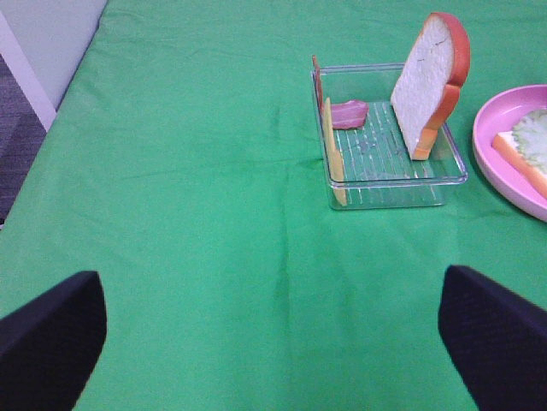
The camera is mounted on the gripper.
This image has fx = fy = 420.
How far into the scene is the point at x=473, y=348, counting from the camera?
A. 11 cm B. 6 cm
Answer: A. 11 cm
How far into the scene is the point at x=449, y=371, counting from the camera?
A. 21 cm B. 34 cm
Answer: B. 34 cm
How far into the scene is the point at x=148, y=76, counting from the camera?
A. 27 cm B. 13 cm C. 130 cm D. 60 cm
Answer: D. 60 cm
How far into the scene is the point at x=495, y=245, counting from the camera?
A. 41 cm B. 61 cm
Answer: A. 41 cm
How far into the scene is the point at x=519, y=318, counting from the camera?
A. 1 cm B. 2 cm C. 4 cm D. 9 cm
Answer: D. 9 cm
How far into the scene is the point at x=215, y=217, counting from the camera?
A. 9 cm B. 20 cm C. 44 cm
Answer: C. 44 cm
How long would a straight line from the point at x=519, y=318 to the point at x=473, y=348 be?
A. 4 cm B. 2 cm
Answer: B. 2 cm
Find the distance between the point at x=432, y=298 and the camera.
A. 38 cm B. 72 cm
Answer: A. 38 cm
